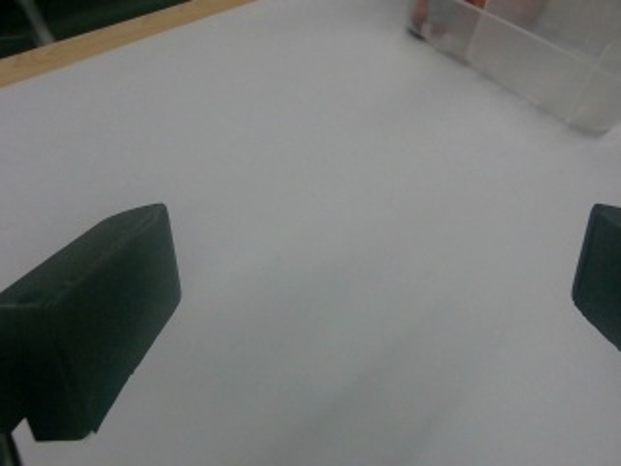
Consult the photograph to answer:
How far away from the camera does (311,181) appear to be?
286mm

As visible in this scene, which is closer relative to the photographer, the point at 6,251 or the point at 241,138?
the point at 6,251

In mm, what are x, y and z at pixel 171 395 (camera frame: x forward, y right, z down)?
(203, -65, 76)

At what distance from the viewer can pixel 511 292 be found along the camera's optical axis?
234mm

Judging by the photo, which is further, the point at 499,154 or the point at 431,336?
the point at 499,154

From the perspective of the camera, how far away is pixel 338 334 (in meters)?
0.220

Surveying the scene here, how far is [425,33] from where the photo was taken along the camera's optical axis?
386 millimetres

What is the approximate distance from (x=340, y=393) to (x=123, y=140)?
0.231 m

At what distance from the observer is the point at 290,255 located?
0.250m

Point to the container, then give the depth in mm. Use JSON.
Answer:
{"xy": [559, 59], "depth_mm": 299}

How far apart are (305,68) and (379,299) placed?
0.747 feet

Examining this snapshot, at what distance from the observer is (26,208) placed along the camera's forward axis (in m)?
0.271

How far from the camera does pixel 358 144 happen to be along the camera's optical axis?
0.309 metres

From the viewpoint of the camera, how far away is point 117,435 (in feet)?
0.633

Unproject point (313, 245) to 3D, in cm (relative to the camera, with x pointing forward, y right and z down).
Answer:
(25.4, 0.2, 0.8)

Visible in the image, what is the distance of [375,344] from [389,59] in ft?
0.893

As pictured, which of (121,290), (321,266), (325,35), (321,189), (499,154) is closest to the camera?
(121,290)

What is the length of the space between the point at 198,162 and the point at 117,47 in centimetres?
20.1
